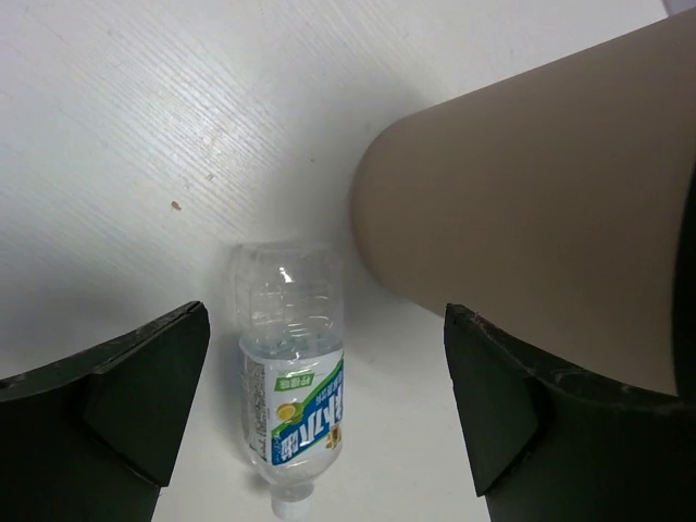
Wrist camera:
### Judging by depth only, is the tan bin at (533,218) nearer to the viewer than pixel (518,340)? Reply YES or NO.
NO

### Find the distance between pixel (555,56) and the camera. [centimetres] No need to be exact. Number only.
40

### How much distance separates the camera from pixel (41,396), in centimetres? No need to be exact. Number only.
7

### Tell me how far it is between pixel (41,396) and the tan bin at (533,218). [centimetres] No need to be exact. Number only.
16

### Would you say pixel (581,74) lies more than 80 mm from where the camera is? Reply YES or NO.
YES

